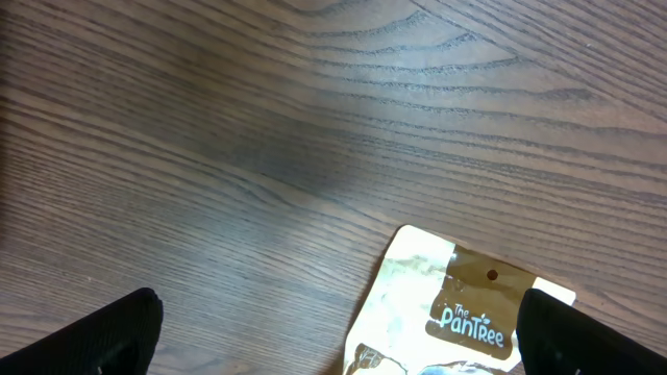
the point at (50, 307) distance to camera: 24.8cm
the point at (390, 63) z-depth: 19.3cm
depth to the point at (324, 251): 23.6cm
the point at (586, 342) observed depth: 6.7cm
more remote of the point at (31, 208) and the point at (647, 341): The point at (647, 341)
